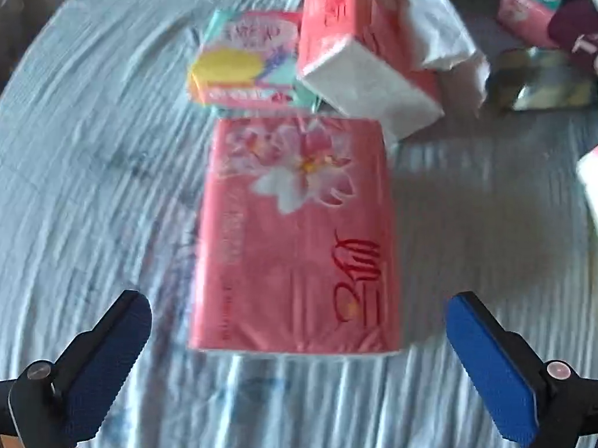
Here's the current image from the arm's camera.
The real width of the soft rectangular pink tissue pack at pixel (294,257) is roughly 8.1 cm.
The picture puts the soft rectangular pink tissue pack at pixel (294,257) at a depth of 13.9 cm.
